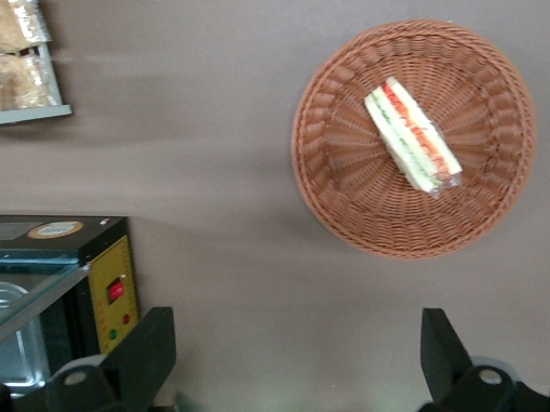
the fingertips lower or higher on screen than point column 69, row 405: Higher.
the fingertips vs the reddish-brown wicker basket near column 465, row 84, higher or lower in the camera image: Lower.
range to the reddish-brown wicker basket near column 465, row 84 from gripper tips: 0.443 metres.
